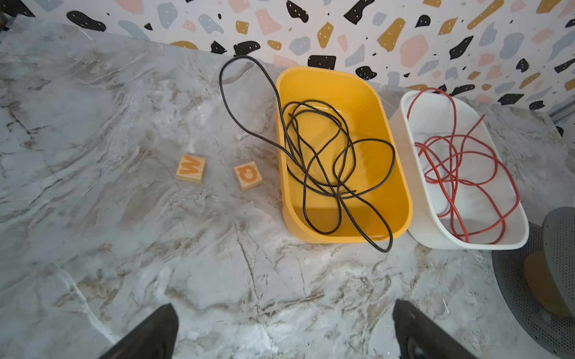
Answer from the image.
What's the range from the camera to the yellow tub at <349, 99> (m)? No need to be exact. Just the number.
0.37
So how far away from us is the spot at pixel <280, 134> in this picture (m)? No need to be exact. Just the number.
0.27
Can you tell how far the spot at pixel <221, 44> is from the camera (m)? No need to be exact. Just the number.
0.40
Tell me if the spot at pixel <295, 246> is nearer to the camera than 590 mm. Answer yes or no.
yes
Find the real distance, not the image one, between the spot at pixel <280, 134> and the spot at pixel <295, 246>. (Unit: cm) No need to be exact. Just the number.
13
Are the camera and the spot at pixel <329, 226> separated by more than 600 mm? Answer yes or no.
no
